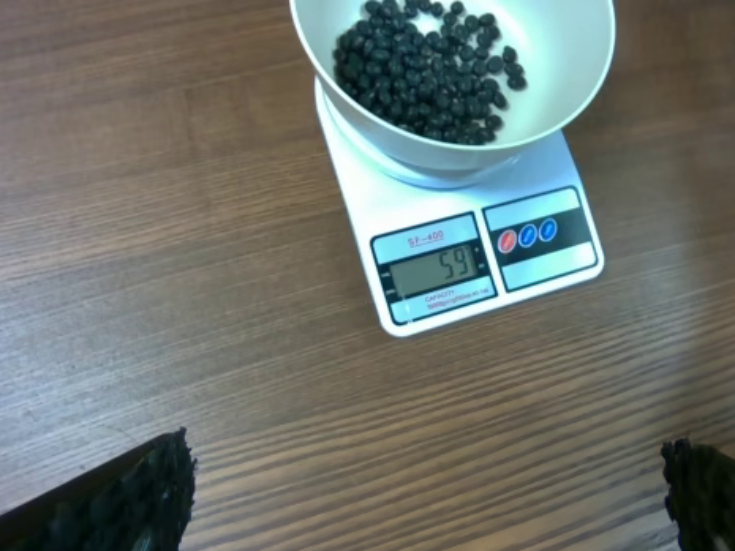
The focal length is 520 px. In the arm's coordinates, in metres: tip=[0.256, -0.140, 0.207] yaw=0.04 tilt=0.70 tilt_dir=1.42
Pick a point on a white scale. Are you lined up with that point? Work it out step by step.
White scale: at (474, 247)
Where the gripper would land if lowered vertically: (382, 423)
Error right in the picture ~ 0.052 m
Error up in the picture ~ 0.107 m
Picture right, in the arm's axes = (cos(yaw), sin(yaw)) = (cos(0.04), sin(0.04)) = (0.999, 0.040)
Picture up, in the arm's axes = (-sin(yaw), cos(yaw)) = (-0.040, 0.999)
Move = error right * picture right + error up * picture up = 0.052 * (0.999, 0.040) + 0.107 * (-0.040, 0.999) = (0.048, 0.109) m
New position = tip + move = (0.256, -0.140) + (0.048, 0.109) = (0.304, -0.031) m
Length of the move = sqrt(0.048**2 + 0.109**2) = 0.119 m
Lined up (within 0.02 m)? 0.119 >= 0.02, so no
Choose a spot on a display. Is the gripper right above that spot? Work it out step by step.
Display: at (438, 269)
Where the gripper would land if lowered vertically: (382, 423)
Error right in the picture ~ 0.030 m
Error up in the picture ~ 0.092 m
Picture right, in the arm's axes = (cos(yaw), sin(yaw)) = (cos(0.04), sin(0.04)) = (0.999, 0.040)
Picture up, in the arm's axes = (-sin(yaw), cos(yaw)) = (-0.040, 0.999)
Move = error right * picture right + error up * picture up = 0.030 * (0.999, 0.040) + 0.092 * (-0.040, 0.999) = (0.026, 0.093) m
New position = tip + move = (0.256, -0.140) + (0.026, 0.093) = (0.282, -0.047) m
Length of the move = sqrt(0.026**2 + 0.093**2) = 0.097 m
Lined up (within 0.02 m)? 0.097 >= 0.02, so no
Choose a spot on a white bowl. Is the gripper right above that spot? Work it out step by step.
White bowl: at (561, 32)
Where the gripper would land if lowered vertically: (382, 423)
Error right in the picture ~ 0.094 m
Error up in the picture ~ 0.226 m
Picture right, in the arm's axes = (cos(yaw), sin(yaw)) = (cos(0.04), sin(0.04)) = (0.999, 0.040)
Picture up, in the arm's axes = (-sin(yaw), cos(yaw)) = (-0.040, 0.999)
Move = error right * picture right + error up * picture up = 0.094 * (0.999, 0.040) + 0.226 * (-0.040, 0.999) = (0.085, 0.230) m
New position = tip + move = (0.256, -0.140) + (0.085, 0.230) = (0.341, 0.090) m
Length of the move = sqrt(0.085**2 + 0.230**2) = 0.245 m
Lined up (within 0.02 m)? 0.245 >= 0.02, so no
